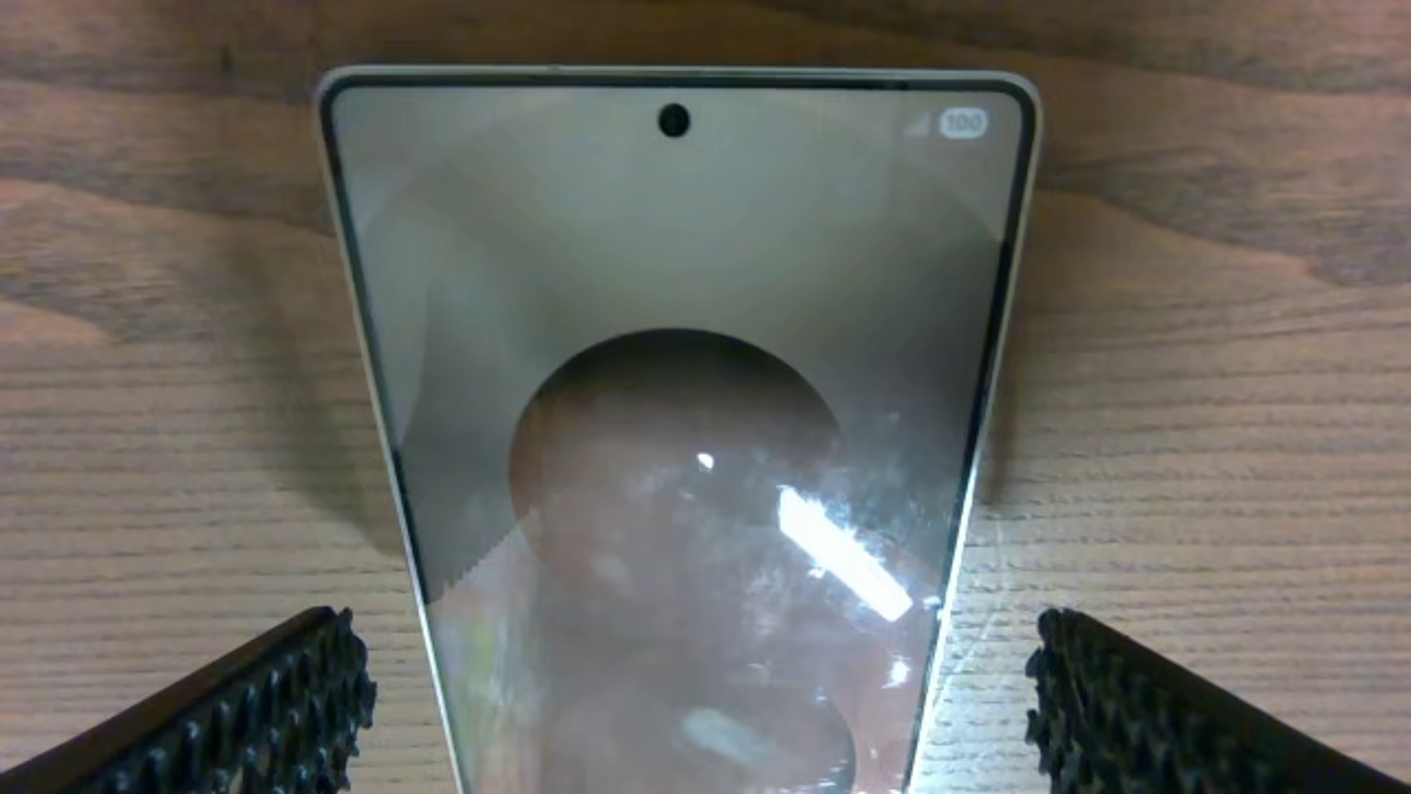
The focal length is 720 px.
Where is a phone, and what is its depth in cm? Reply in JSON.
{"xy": [684, 256], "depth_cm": 8.4}
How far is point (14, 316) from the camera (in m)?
0.093
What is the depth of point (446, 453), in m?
0.096
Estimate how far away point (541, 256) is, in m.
0.084
